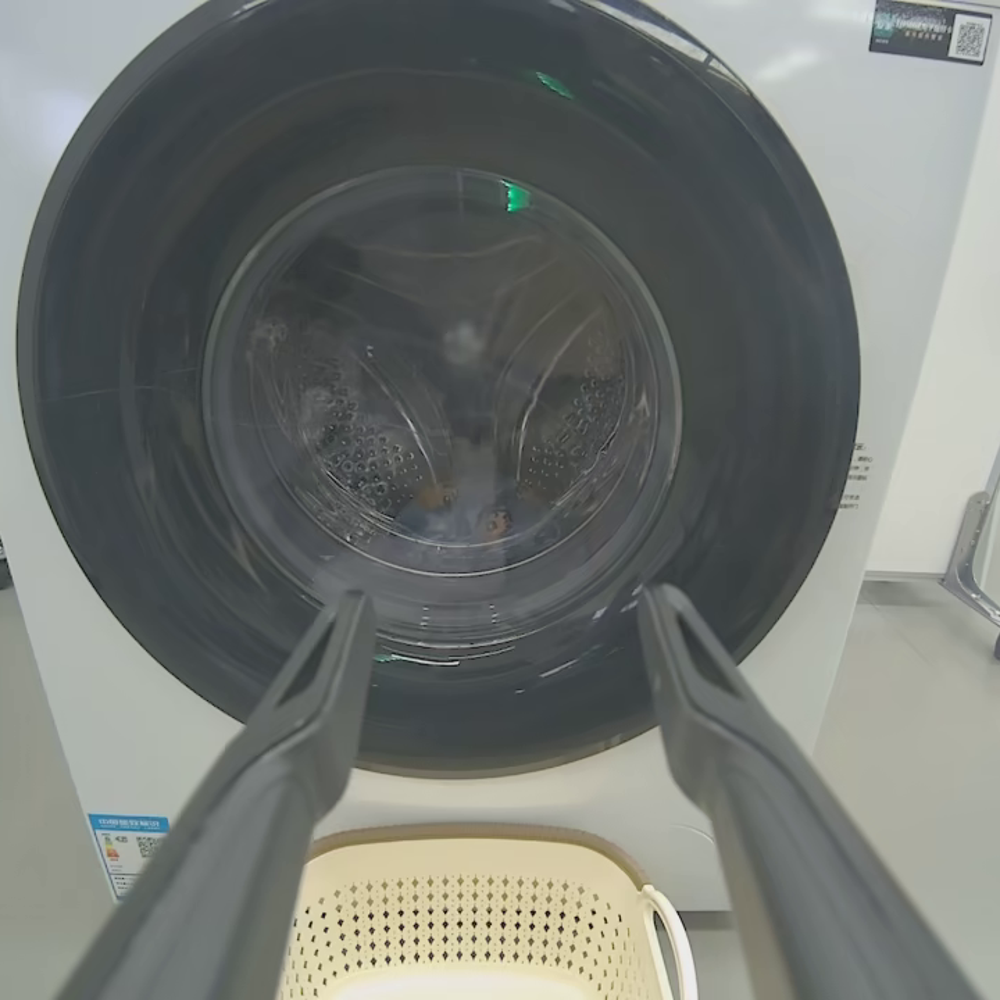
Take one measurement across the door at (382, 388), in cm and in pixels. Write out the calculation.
True size ≈ 43.5 cm
Opposite edges: (21, 388), (860, 388)
Apparent size = 860 - 21 = 839 px
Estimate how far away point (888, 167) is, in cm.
35.0
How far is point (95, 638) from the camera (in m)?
0.443
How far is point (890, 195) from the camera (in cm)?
35.4
